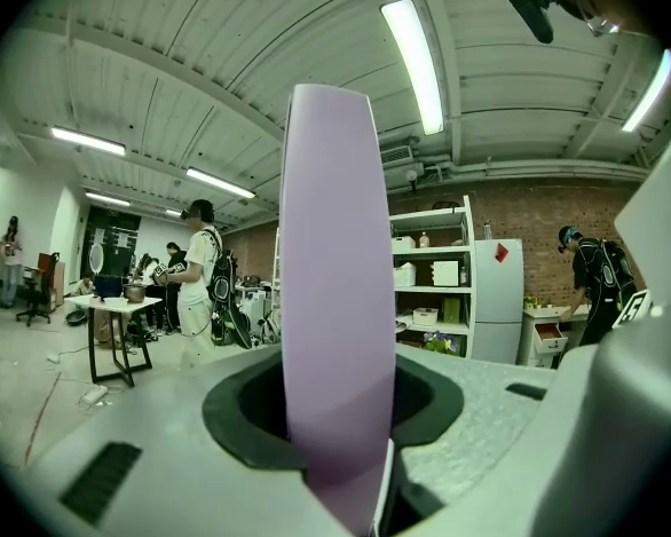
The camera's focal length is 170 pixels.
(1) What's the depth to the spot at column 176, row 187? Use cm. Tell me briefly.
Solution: Approximately 282 centimetres.
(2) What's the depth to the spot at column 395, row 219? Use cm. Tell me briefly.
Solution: Approximately 211 centimetres.
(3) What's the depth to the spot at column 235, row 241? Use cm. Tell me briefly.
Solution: Approximately 555 centimetres.
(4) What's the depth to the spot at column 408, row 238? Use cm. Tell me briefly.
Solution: Approximately 200 centimetres.
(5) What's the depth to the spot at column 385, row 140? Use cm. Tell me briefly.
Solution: Approximately 197 centimetres.
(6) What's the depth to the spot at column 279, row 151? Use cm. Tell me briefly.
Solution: Approximately 228 centimetres.
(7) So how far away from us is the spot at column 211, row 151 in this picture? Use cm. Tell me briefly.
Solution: Approximately 207 centimetres.
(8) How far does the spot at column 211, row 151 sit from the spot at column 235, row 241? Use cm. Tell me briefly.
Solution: About 391 centimetres apart.
